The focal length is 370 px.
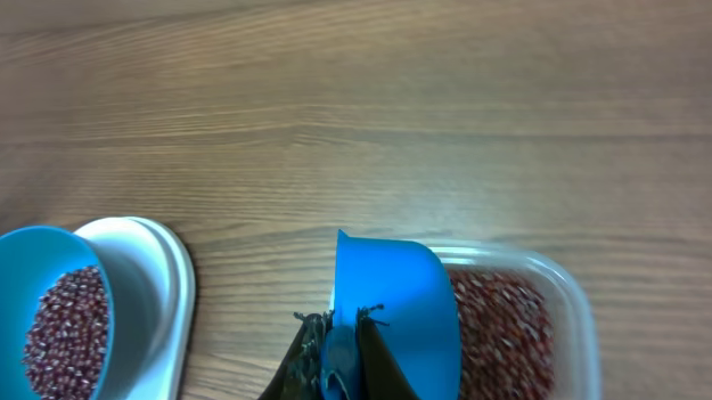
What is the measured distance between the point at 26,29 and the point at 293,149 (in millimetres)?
447

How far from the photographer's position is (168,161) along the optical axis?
0.39 meters

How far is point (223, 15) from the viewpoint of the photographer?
430 millimetres

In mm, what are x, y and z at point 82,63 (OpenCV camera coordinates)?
(-347, -174, 459)

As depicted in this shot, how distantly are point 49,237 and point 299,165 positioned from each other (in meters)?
0.21

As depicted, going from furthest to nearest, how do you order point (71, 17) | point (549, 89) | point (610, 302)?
point (71, 17) → point (549, 89) → point (610, 302)

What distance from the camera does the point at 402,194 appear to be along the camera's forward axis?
1.082ft

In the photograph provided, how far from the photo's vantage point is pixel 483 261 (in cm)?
23.8

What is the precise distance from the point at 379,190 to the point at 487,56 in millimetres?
164

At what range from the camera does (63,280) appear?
0.32 metres

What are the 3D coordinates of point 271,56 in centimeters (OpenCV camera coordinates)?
(-9.2, -15.6, 40.0)

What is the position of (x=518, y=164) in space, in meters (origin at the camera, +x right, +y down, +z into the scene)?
(0.139, -0.030, 0.316)

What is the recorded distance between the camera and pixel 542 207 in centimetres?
30.3

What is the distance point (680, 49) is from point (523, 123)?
14.2 centimetres

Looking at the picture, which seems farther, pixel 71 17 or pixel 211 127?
pixel 71 17

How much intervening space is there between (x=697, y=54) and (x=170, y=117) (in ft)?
1.65

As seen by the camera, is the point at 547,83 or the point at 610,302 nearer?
the point at 610,302

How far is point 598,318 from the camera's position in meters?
0.28

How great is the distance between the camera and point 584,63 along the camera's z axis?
0.33m

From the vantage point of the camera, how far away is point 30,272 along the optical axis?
0.32 metres

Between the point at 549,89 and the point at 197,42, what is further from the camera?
the point at 197,42

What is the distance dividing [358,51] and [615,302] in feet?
1.03

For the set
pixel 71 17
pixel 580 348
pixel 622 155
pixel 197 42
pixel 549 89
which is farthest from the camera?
pixel 71 17
